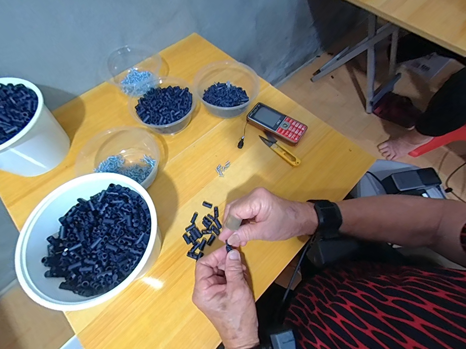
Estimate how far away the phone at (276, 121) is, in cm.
49.3
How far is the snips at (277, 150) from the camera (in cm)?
47.0
